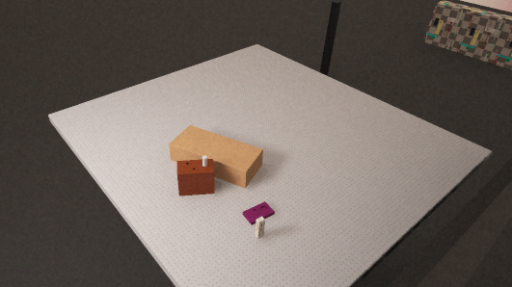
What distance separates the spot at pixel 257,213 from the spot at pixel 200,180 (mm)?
158 mm
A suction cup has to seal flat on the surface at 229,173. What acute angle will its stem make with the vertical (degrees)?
90°
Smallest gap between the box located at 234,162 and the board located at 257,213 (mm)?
67 mm
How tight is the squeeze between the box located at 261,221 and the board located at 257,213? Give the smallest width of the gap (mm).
28 mm
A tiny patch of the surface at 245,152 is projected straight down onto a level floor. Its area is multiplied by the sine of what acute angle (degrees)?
90°
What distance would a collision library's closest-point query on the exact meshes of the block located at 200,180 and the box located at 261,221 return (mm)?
159 mm
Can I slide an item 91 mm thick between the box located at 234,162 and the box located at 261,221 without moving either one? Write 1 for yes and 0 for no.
1
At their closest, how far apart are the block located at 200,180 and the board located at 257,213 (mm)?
95 mm
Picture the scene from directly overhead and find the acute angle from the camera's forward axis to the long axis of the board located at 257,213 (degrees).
53°
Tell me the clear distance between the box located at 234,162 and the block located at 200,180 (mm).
12 mm
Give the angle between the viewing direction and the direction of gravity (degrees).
52°
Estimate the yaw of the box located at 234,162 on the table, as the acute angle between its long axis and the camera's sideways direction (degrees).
25°
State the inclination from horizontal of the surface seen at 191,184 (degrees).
90°
